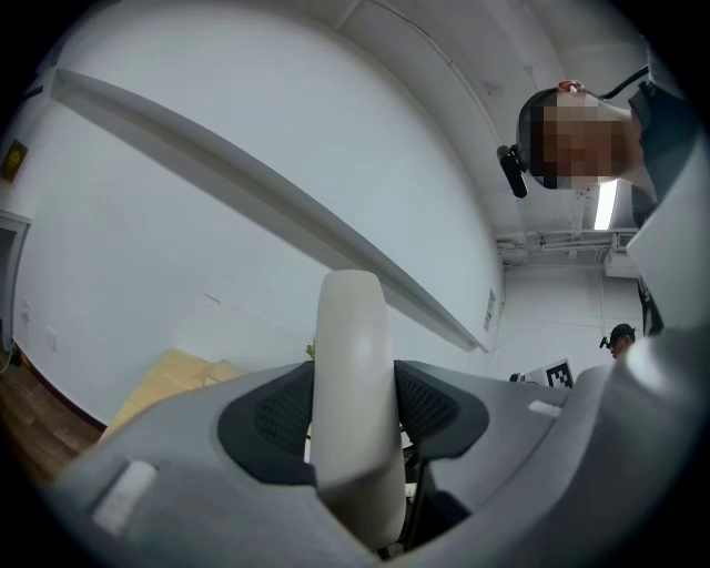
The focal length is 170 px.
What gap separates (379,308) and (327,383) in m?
0.05

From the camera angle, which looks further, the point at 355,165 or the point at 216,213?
the point at 355,165

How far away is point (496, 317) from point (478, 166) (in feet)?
7.29

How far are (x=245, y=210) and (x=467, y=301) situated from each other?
1789 millimetres

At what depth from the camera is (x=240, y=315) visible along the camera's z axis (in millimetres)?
600

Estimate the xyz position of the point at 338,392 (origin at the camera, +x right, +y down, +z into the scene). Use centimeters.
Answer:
(-0.7, 5.7, 7.8)

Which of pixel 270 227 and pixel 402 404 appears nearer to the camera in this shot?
pixel 402 404

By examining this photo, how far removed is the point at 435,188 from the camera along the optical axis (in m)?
1.07

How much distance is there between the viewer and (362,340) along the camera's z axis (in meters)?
0.09

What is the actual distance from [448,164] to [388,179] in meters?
1.01

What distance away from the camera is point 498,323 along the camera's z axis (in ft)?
7.33

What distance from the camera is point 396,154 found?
2.771 ft

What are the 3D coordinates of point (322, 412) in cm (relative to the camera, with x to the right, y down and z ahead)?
(-1.6, 6.9, 7.6)

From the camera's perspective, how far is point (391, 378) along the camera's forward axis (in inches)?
3.42

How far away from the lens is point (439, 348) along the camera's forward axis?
144.1cm

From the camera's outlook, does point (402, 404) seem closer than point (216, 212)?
Yes

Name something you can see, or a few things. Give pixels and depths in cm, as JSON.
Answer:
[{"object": "handset", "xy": [355, 378], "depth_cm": 8.1}]

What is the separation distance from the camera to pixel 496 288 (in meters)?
2.12
